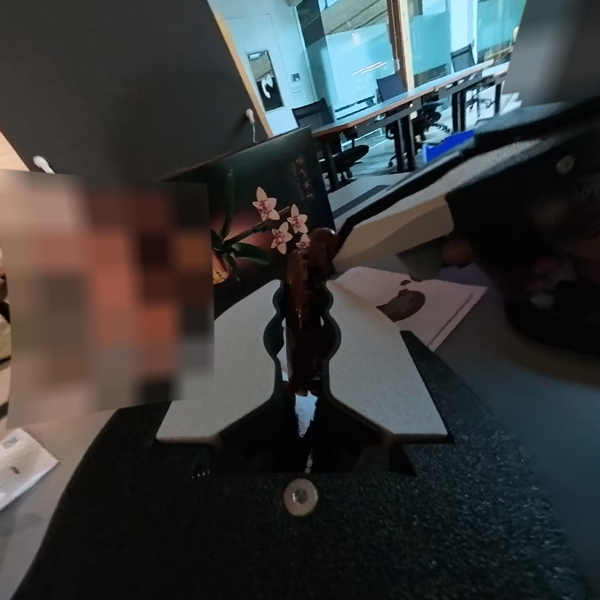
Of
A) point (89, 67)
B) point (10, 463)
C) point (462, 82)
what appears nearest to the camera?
point (10, 463)

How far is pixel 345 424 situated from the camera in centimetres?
6.9

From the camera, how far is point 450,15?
15.648 feet

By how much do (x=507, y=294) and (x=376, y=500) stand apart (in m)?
0.166

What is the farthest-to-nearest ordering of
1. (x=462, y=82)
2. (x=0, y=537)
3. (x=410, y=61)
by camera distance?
(x=410, y=61), (x=462, y=82), (x=0, y=537)

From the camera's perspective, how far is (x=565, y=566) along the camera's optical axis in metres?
0.044

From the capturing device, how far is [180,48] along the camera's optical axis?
0.358m

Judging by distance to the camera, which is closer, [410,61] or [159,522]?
[159,522]

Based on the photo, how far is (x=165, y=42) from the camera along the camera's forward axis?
0.349 metres

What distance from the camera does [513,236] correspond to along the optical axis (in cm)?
12.3

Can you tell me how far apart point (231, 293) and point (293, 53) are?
5911mm

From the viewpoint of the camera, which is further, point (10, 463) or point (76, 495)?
point (10, 463)

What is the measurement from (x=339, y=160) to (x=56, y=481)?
3041 mm

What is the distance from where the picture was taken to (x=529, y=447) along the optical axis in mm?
161

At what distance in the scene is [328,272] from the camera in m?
0.131

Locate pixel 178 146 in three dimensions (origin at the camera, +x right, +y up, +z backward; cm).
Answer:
(-15.5, 19.5, -36.2)

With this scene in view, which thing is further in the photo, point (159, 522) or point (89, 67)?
point (89, 67)

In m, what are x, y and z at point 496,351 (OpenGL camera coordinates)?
(0.155, -0.041, -0.221)

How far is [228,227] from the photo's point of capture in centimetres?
29.7

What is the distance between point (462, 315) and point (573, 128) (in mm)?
187

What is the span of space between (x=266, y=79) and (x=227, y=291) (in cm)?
550.5

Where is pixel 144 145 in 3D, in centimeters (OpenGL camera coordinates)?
(-18.8, 18.7, -34.2)
